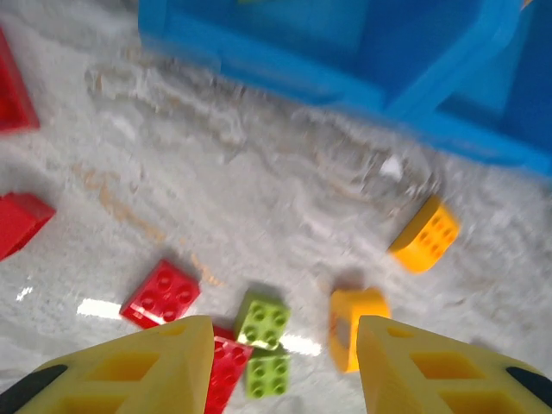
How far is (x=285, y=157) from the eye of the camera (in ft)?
0.812

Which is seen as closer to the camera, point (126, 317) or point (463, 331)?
point (126, 317)

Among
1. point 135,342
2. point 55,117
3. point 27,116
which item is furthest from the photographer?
point 55,117

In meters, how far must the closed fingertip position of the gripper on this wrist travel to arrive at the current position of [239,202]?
0.157

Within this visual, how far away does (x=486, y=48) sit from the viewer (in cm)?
15.8

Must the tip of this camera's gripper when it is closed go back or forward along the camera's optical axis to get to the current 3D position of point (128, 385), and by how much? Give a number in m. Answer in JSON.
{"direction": "back", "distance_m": 0.035}

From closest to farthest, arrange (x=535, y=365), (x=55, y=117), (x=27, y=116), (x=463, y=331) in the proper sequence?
(x=27, y=116)
(x=55, y=117)
(x=463, y=331)
(x=535, y=365)

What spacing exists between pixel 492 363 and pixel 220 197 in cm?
19.6

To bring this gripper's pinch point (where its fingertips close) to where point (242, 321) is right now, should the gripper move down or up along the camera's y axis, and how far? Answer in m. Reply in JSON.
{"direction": "down", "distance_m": 0.045}

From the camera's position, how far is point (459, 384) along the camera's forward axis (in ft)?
0.188

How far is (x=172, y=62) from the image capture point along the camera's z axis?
0.711 ft

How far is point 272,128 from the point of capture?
24.2 centimetres

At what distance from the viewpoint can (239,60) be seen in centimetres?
17.7

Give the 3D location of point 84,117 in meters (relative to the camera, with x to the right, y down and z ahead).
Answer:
(-0.120, -0.055, 0.206)

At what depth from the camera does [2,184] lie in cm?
19.8

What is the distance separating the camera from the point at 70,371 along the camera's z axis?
62 millimetres

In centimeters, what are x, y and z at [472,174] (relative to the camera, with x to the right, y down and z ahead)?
(17.2, -2.9, 30.0)

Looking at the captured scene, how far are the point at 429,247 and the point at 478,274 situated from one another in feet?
0.288

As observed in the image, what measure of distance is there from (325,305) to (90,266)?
0.174 m

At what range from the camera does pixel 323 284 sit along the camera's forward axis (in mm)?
271

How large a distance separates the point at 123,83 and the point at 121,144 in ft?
0.125

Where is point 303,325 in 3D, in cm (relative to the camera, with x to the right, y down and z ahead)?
(1.8, 9.5, 27.0)

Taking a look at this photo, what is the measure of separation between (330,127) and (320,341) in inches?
6.79

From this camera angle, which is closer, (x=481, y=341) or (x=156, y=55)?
(x=156, y=55)

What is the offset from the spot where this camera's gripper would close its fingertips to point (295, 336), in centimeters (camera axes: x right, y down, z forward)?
(1.1, 6.8, 17.7)

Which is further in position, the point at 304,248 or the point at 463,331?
the point at 463,331

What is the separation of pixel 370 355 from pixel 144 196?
185 millimetres
